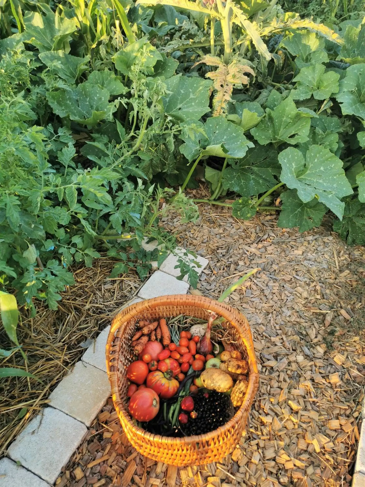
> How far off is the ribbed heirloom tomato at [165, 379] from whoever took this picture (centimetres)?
123.0 cm
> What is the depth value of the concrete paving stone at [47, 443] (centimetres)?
116.6 cm
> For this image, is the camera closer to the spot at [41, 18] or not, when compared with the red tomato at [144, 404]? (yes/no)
no
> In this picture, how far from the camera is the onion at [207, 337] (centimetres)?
130.2 cm
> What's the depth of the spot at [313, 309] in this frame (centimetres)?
152.1 cm
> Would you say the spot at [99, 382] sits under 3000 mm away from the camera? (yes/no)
yes
